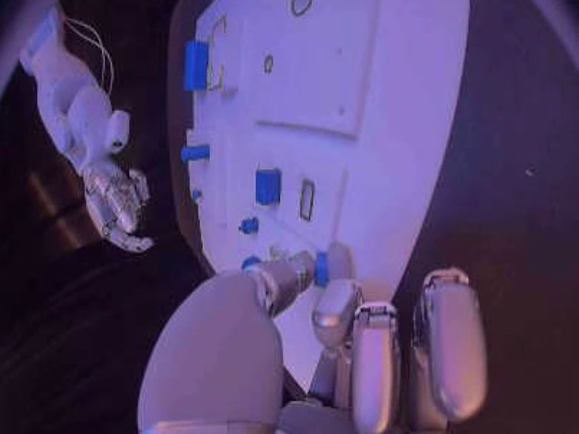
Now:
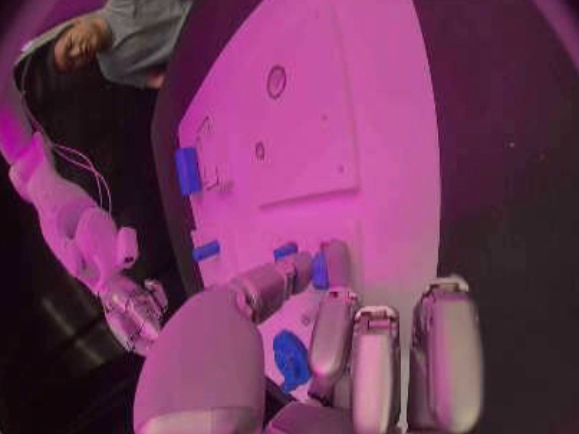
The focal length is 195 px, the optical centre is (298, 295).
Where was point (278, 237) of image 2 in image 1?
[266, 160]
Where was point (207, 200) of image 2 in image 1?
[209, 101]
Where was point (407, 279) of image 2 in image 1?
[380, 250]
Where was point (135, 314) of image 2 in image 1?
[113, 200]
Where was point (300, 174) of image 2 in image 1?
[301, 102]
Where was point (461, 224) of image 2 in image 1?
[450, 223]
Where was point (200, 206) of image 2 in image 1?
[201, 105]
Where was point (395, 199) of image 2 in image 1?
[390, 164]
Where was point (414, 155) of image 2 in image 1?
[422, 129]
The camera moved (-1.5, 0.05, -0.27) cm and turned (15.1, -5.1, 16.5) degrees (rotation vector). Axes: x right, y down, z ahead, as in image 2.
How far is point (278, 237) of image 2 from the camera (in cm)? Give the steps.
Match in image 1: (266, 160)
Lens distortion: too large to triangulate
Estimated depth ≈ 18.3 cm
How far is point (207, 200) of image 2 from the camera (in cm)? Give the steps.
Match in image 1: (209, 101)
Lens distortion: too large to triangulate
Estimated depth ≈ 27.7 cm
